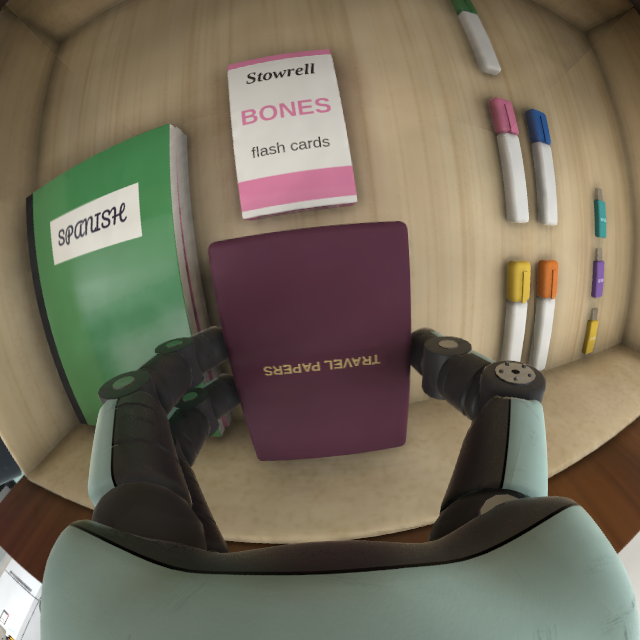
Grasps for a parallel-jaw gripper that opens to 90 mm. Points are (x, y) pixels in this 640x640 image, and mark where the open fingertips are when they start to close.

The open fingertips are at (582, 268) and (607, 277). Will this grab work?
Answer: Yes

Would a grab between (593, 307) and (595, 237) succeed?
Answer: No

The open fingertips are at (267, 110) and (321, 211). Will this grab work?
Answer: No

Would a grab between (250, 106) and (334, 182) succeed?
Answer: No

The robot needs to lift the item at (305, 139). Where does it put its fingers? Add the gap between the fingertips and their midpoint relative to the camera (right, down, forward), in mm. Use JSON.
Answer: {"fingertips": [[228, 142], [351, 123]], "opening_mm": 90, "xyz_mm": [-22, -135, 161]}

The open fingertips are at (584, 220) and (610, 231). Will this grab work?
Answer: Yes

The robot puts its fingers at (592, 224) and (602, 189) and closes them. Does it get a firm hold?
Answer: No

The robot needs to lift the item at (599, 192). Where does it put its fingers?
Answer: [[585, 204], [609, 224]]

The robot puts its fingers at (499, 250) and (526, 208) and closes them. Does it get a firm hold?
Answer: No

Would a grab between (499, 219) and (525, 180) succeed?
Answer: Yes

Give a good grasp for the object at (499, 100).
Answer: [[490, 155], [524, 162]]

